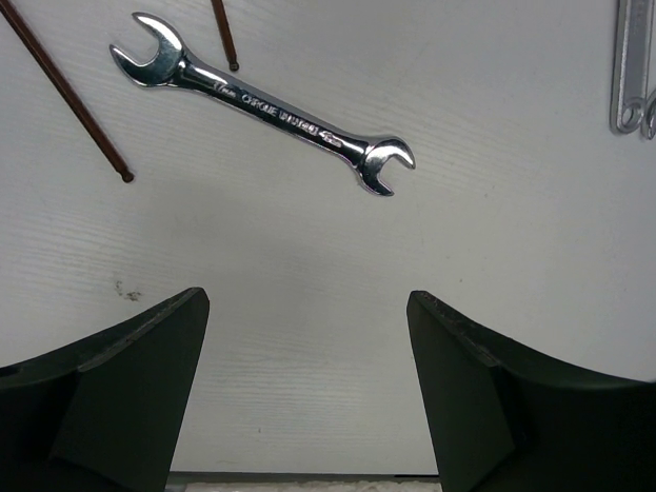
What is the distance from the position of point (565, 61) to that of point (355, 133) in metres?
0.159

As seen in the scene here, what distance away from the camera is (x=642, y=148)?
32.8 cm

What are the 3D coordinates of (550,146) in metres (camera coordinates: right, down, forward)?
(0.162, -0.072, 0.301)

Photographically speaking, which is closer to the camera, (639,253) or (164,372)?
(164,372)

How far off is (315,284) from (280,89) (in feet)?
0.414

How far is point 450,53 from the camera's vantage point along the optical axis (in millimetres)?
256

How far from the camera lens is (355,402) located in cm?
32.7

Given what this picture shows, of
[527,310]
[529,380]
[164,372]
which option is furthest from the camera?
[527,310]

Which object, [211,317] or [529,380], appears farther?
[211,317]

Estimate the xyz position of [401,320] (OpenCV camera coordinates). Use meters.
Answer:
(0.056, 0.057, 0.313)

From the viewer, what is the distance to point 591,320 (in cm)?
37.9

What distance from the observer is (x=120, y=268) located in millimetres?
239

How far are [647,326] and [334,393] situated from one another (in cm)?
32.5

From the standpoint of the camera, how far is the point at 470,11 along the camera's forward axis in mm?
251

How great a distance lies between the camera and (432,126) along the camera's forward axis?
10.57 inches

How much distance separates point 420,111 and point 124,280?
0.210m

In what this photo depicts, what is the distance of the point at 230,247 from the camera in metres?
0.254
